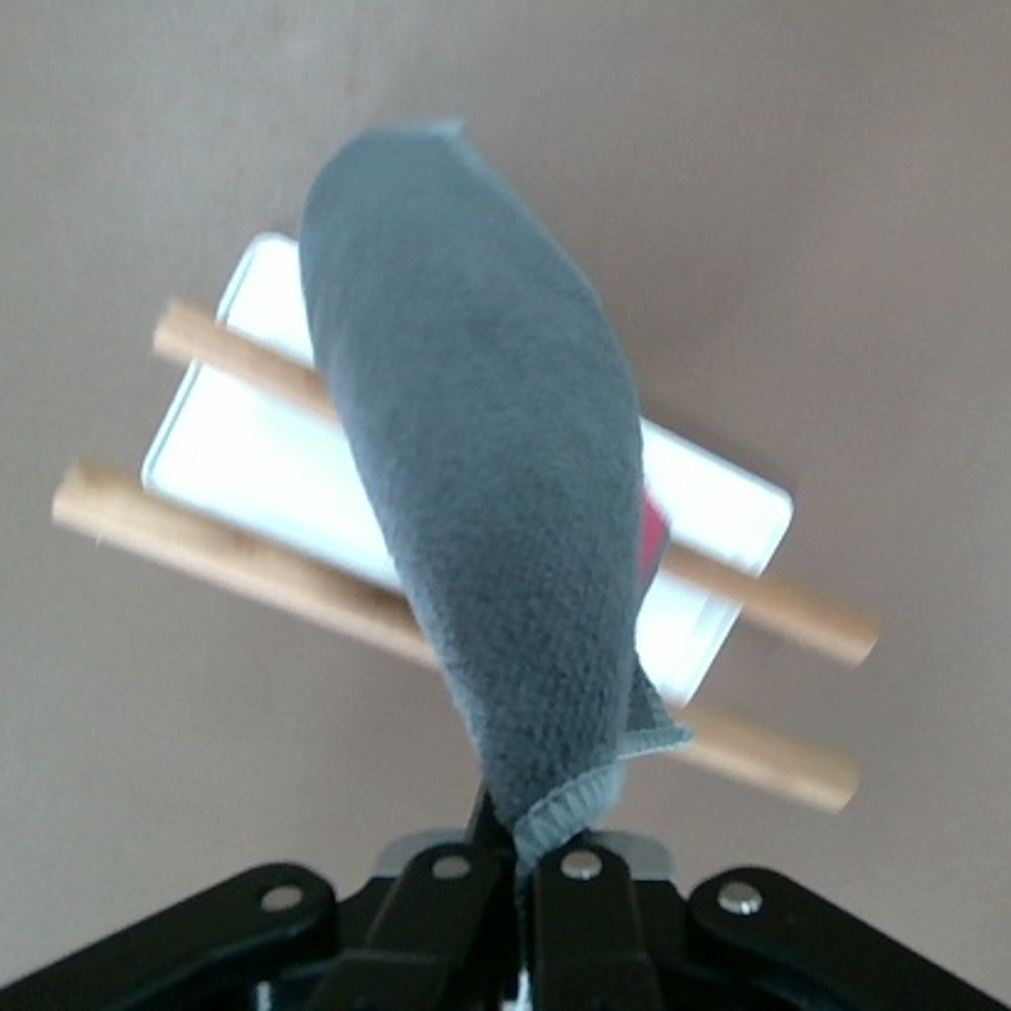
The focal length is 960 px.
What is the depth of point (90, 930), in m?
0.39
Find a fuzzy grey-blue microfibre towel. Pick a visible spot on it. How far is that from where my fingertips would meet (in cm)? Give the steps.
Where the fingertips would meet: at (539, 791), depth ≈ 16.4 cm
Fuzzy grey-blue microfibre towel: at (469, 356), depth ≈ 16.5 cm
Ahead = object depth - fingertip depth = 16.5 - 16.4 = 0.1 cm
Right of the fingertips ≈ -1.2 cm
Down from the fingertips ≈ -7.5 cm
Total distance = √(ahead² + right² + down²) = √(0.1² + (-1.2)² + (-7.5)²) = 7.6 cm
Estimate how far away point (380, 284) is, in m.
0.18
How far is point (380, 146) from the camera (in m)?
0.22
